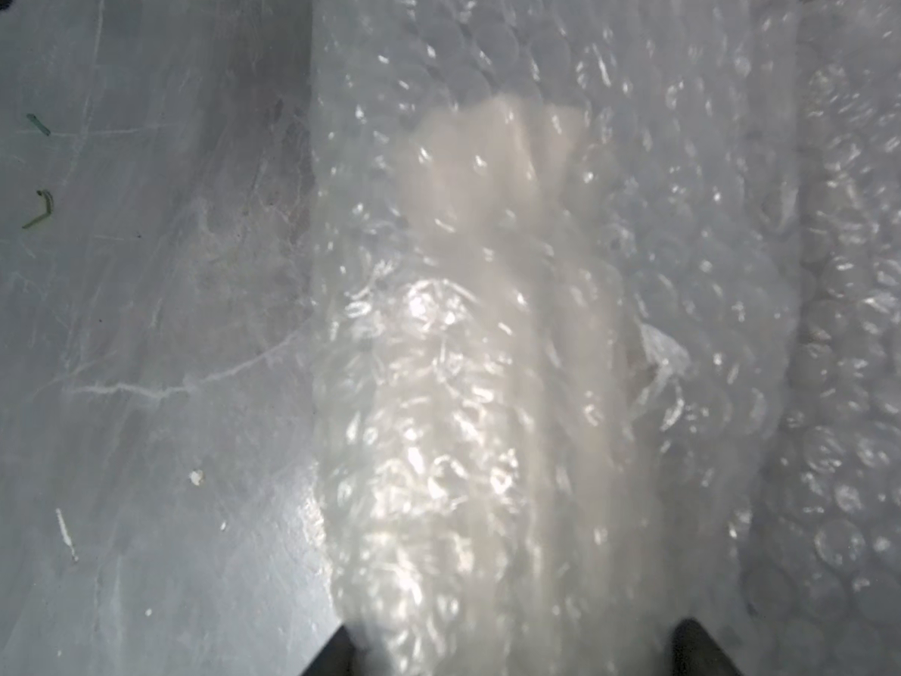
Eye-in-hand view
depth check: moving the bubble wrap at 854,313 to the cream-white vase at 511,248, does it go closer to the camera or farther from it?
closer
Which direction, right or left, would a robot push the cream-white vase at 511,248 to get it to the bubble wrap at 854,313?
right
